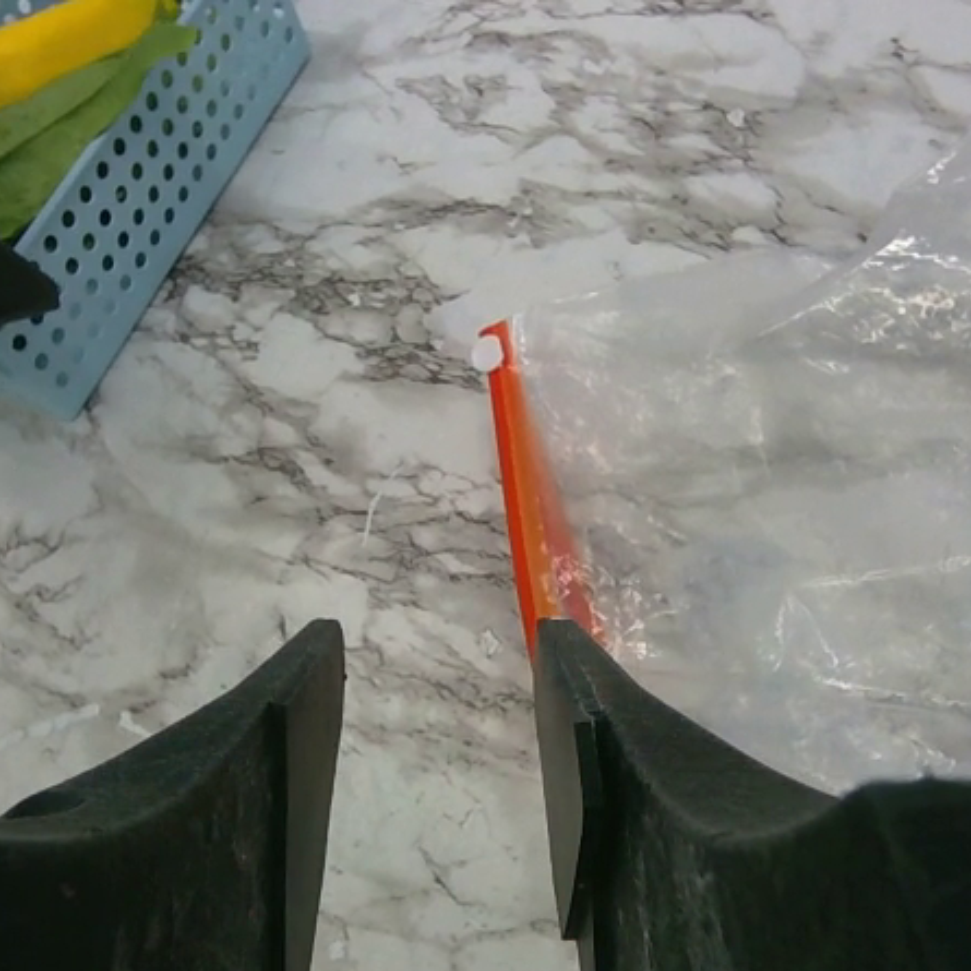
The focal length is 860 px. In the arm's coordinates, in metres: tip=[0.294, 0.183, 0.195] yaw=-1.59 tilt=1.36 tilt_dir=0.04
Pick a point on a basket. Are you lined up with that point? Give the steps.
Basket: at (116, 223)
Where the gripper would land if it went straight down: (576, 800)
Gap right in the image ~ -0.202 m
Gap up in the image ~ 0.276 m
Image right, in the arm's axes = (cos(yaw), sin(yaw)) = (cos(-1.59), sin(-1.59)) = (-0.019, -1.000)
Image up, in the arm's axes = (-sin(yaw), cos(yaw)) = (1.000, -0.019)
Move = gap right * image right + gap up * image up = -0.202 * (-0.019, -1.000) + 0.276 * (1.000, -0.019) = (0.280, 0.197) m
Goal = tip + move = (0.294, 0.183) + (0.280, 0.197) = (0.574, 0.380) m
Distance to move = sqrt(0.280**2 + 0.197**2) = 0.342 m
Lined up (within 0.02 m)? 0.342 >= 0.02, so no
